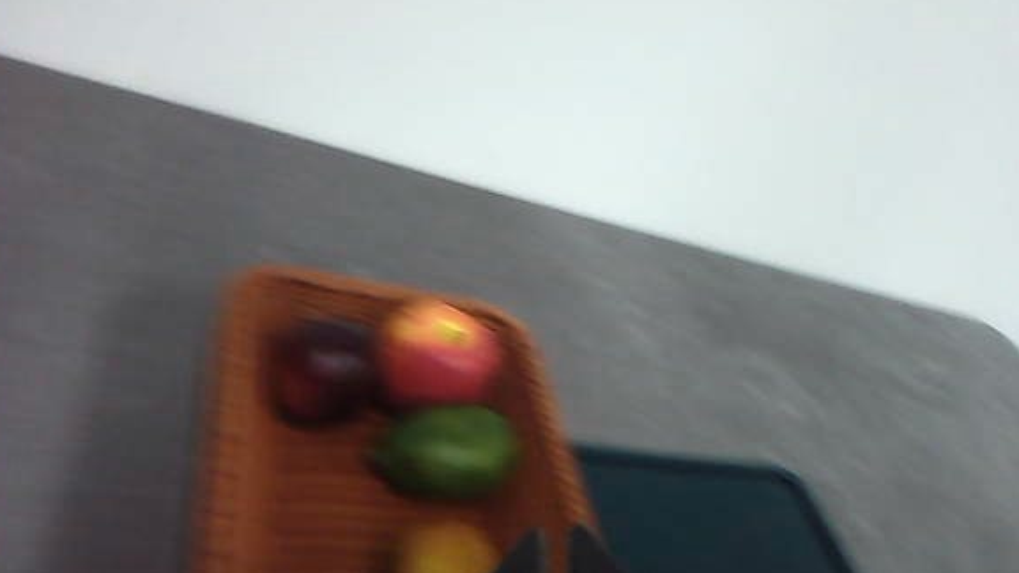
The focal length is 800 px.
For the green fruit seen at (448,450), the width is 5.3 centimetres.
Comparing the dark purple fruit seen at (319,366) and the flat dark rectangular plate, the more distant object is the flat dark rectangular plate.
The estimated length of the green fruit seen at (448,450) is 8.1 centimetres.
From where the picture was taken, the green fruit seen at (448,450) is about 44.5 centimetres away.
